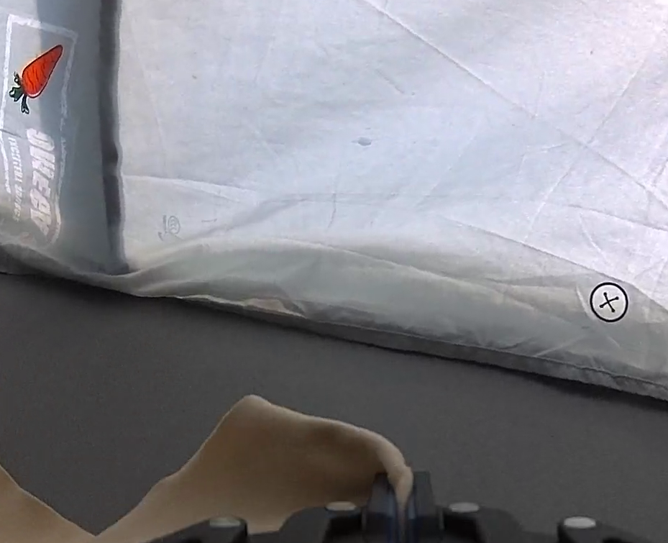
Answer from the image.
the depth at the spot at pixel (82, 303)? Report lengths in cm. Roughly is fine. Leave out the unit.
38

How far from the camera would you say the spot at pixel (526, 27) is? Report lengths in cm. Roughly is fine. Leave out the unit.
25

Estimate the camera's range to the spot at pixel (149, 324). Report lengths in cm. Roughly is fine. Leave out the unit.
36

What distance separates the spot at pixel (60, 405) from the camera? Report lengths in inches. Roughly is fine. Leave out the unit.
11

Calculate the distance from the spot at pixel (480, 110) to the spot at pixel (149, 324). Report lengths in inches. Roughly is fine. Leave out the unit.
10

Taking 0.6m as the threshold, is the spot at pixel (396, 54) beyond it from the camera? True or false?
false

